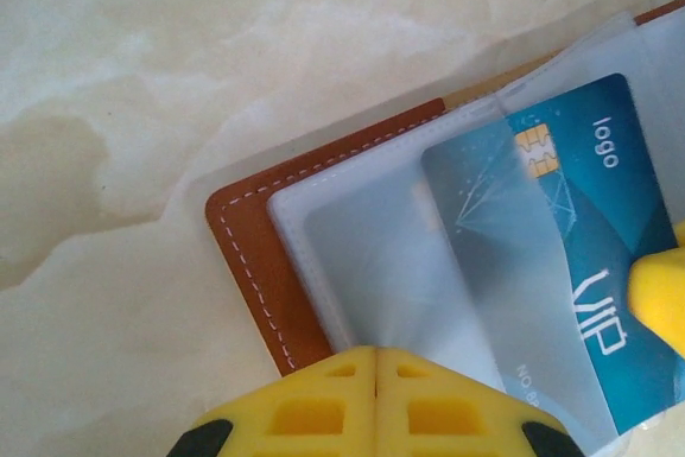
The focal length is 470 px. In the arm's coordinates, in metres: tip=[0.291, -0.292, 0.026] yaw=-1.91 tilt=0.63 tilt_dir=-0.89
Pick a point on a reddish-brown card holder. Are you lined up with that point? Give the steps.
Reddish-brown card holder: pixel (246, 260)
Going straight down, the gripper lands at: (356, 357)
Offset right in the picture ≈ -0.025 m
Offset up in the picture ≈ 0.022 m
Picture right, in the arm's axes = (cos(yaw), sin(yaw)) = (cos(-1.91), sin(-1.91)) = (-0.333, -0.943)
Picture up, in the arm's axes = (-sin(yaw), cos(yaw)) = (0.943, -0.333)
Move = offset right * picture right + offset up * picture up = -0.025 * (-0.333, -0.943) + 0.022 * (0.943, -0.333) = (0.029, 0.016) m
Goal = tip + move = (0.291, -0.292) + (0.029, 0.016) = (0.320, -0.276) m
Distance to move = sqrt(0.029^2 + 0.016^2) = 0.033 m
Lined up (within 0.02 m)? 0.033 >= 0.02, so no
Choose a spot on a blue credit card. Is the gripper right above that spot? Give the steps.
Blue credit card: pixel (594, 258)
Going straight down, the gripper lands at: (356, 357)
Offset right in the picture ≈ 0.054 m
Offset up in the picture ≈ 0.022 m
Picture right, in the arm's axes = (cos(yaw), sin(yaw)) = (cos(-1.91), sin(-1.91)) = (-0.333, -0.943)
Picture up, in the arm's axes = (-sin(yaw), cos(yaw)) = (0.943, -0.333)
Move = offset right * picture right + offset up * picture up = 0.054 * (-0.333, -0.943) + 0.022 * (0.943, -0.333) = (0.003, -0.058) m
Goal = tip + move = (0.291, -0.292) + (0.003, -0.058) = (0.294, -0.350) m
Distance to move = sqrt(0.003^2 + (-0.058)^2) = 0.058 m
Lined up (within 0.02 m)? 0.058 >= 0.02, so no
